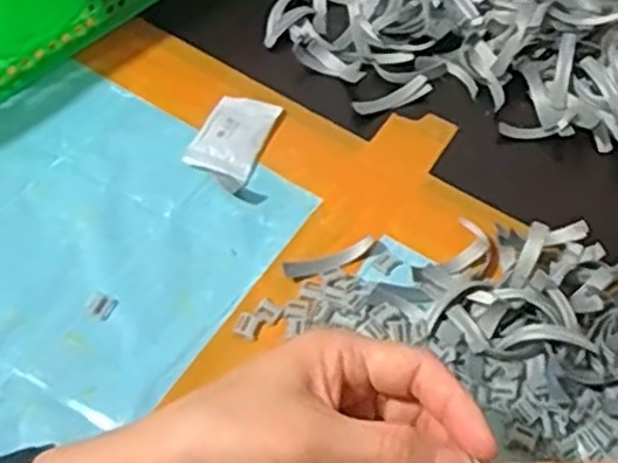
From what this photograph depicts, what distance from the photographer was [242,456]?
0.961 feet

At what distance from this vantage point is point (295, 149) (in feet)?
1.647

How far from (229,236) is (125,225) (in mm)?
58

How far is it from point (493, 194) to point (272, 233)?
0.463 ft

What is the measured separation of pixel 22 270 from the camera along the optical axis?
0.450 m

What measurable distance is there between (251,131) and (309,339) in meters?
0.209

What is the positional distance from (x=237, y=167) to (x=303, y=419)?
218mm

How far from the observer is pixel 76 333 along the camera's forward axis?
42.7cm

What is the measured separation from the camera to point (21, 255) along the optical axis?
45.5 centimetres

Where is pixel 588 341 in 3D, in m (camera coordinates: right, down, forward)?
(0.140, 0.055, 0.399)

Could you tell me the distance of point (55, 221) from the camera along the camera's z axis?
18.40 inches

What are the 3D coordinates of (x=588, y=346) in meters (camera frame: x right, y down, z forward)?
(0.140, 0.057, 0.398)

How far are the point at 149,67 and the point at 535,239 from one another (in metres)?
0.281

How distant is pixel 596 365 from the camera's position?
39.7 cm

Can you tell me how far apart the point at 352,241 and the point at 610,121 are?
0.635ft

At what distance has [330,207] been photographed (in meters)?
0.476

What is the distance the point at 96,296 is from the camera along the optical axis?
438mm

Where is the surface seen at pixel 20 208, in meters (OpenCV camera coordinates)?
(-0.161, -0.014, 0.474)
